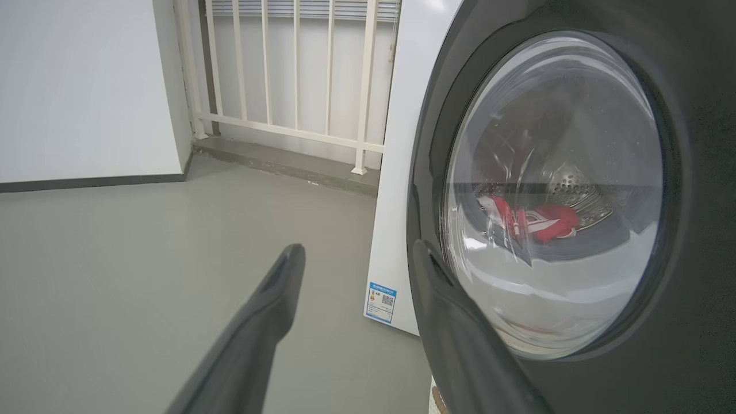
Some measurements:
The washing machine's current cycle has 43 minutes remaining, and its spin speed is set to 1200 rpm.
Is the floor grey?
Yes, it is grey.
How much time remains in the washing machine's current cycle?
The current cycle has 43 minutes remaining.
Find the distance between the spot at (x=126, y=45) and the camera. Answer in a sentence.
The depth of the spot at (x=126, y=45) is 87.5 cm.
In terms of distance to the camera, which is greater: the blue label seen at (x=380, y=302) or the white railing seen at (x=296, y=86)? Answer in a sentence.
Depth comparison of the blue label seen at (x=380, y=302) and the white railing seen at (x=296, y=86): the farther is the white railing.
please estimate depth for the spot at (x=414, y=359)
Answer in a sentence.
Looking through the camera, the spot at (x=414, y=359) is about 56.5 cm away.
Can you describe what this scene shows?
A front-loading washing machine with a round glass door stands on the right, with something red and white visible inside its drum. The floor is plain grey, and a white railing and a white wall are in the background. Two dark gripper fingers reach in from the bottom of the view.
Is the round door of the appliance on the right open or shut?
The round door is shut.
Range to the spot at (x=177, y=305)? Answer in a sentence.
The spot at (x=177, y=305) is at a depth of 59.7 cm.
